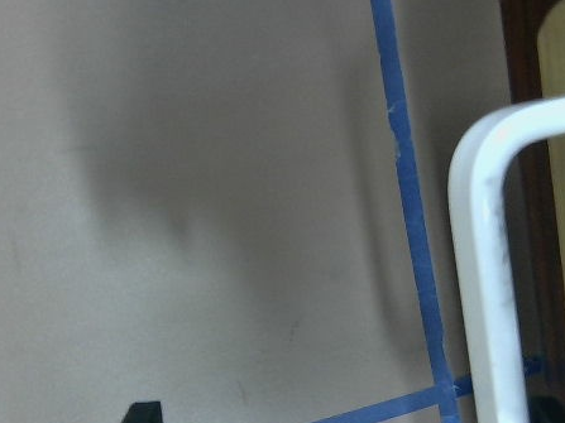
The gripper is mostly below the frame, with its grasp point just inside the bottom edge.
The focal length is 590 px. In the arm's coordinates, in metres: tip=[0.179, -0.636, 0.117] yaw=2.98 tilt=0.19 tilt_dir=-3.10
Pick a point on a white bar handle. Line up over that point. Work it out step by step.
White bar handle: at (496, 139)
Where the gripper would land: (273, 305)
Error right in the picture ≈ 0.054 m
Error up in the picture ≈ 0.074 m
Picture right, in the arm's axes = (cos(yaw), sin(yaw)) = (cos(2.98), sin(2.98)) = (-0.987, 0.161)
Picture up, in the arm's axes = (-sin(yaw), cos(yaw)) = (-0.161, -0.987)
Move = error right · picture right + error up · picture up = 0.054 · (-0.987, 0.161) + 0.074 · (-0.161, -0.987) = (-0.065, -0.064) m
Target = tip + move = (0.179, -0.636) + (-0.065, -0.064) = (0.114, -0.700) m
Length of the move = √((-0.065)² + (-0.064)²) = 0.091 m
Lined up before the move (within 0.02 m)? 0.091 ≥ 0.02, so no
